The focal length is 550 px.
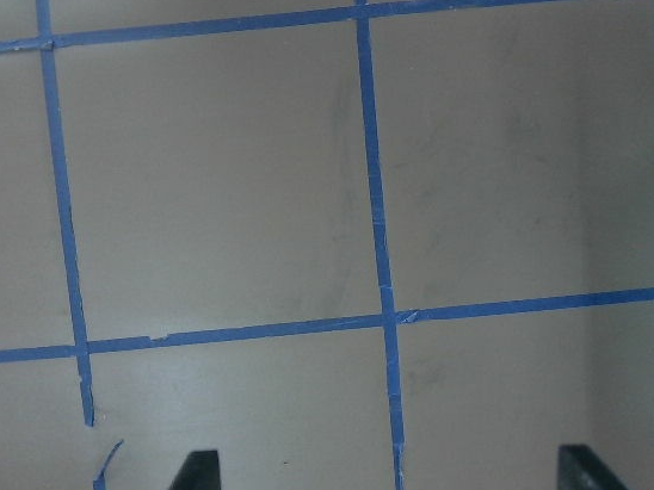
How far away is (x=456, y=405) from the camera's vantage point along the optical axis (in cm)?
43.8

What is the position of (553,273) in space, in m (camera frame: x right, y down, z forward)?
(0.179, 0.023, 0.430)

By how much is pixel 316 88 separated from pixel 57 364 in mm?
299

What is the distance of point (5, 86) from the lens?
43.4 centimetres

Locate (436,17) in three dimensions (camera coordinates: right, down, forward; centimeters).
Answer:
(8.3, -17.4, 42.1)

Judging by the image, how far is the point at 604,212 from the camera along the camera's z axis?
16.77 inches

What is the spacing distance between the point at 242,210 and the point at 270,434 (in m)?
0.18

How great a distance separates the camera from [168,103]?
431mm

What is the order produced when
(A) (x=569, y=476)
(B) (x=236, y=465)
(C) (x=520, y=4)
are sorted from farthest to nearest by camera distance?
(B) (x=236, y=465) > (C) (x=520, y=4) > (A) (x=569, y=476)

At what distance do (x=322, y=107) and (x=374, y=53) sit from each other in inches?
2.25

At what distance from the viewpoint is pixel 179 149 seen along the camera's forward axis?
43.2cm

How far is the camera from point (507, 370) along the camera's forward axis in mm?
436

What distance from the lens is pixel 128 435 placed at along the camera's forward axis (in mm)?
447

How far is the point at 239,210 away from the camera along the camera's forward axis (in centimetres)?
43.4

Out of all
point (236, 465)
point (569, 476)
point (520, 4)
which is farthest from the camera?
point (236, 465)

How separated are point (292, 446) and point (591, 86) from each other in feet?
1.21

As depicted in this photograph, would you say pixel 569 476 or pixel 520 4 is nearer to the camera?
pixel 569 476

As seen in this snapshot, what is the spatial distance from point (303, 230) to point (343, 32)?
0.15 metres

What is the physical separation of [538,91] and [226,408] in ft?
1.15

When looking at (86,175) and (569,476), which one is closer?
(569,476)

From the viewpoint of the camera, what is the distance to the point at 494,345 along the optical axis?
17.11 inches

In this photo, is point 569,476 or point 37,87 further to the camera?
point 37,87

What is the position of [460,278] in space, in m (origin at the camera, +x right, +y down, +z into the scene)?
(0.105, 0.026, 0.432)
